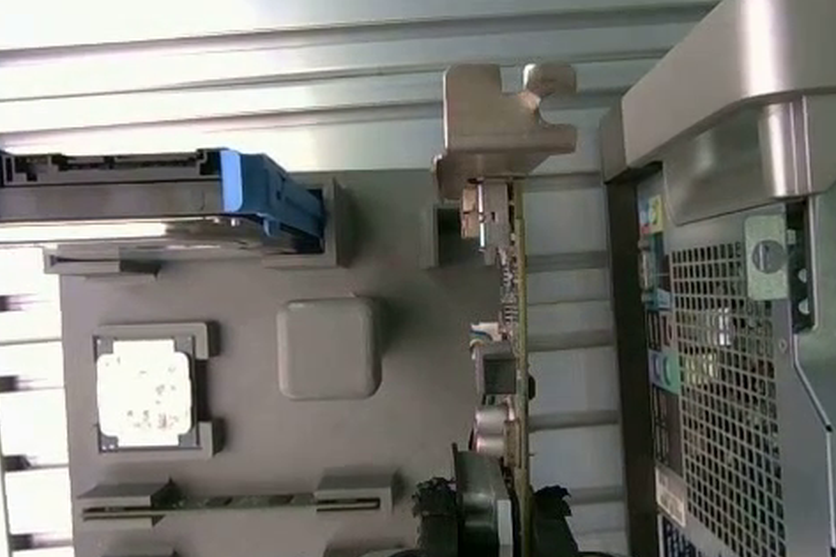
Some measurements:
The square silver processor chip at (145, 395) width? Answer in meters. About 0.045 m
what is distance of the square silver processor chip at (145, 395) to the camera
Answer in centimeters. About 32.5 cm
